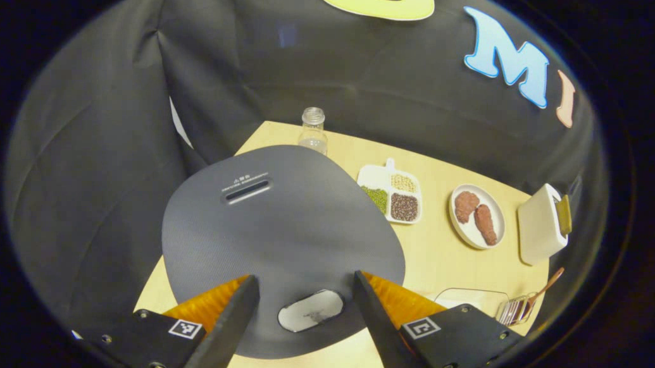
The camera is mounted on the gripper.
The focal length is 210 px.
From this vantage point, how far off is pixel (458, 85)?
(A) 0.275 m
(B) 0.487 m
B

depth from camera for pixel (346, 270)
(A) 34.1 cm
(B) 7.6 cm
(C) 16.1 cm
C

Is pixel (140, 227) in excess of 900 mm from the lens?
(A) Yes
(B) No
B

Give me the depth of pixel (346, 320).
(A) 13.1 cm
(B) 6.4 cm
A

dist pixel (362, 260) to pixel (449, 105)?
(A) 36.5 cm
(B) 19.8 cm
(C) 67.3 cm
C

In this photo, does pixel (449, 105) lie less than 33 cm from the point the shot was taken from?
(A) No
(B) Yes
A

